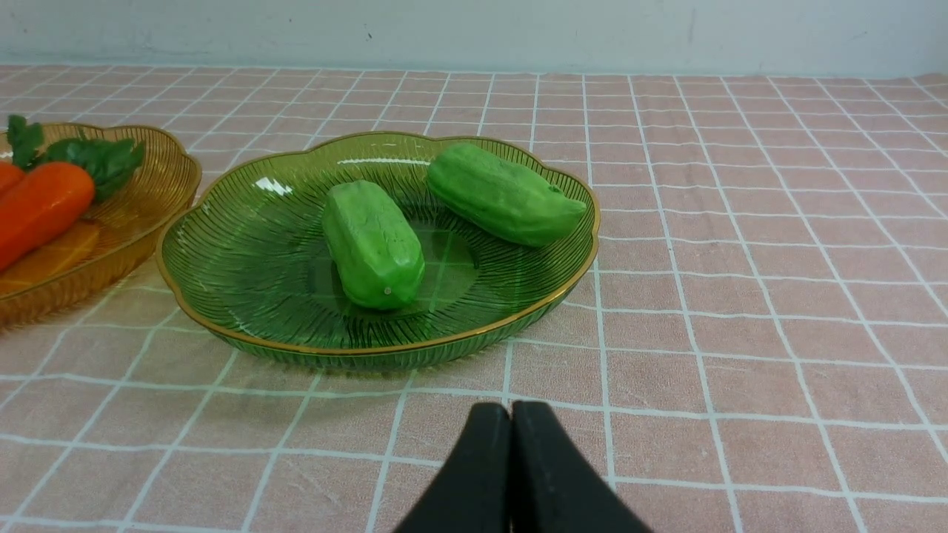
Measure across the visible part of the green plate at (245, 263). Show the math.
Physical size ≈ 23.3 cm
Opposite edges: (160, 239), (591, 263)
Size in pixels = sqrt((591 - 160)^2 + (263 - 239)^2) = 432 px
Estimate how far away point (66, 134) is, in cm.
49.0
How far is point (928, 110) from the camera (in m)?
0.636
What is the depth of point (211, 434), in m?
0.310
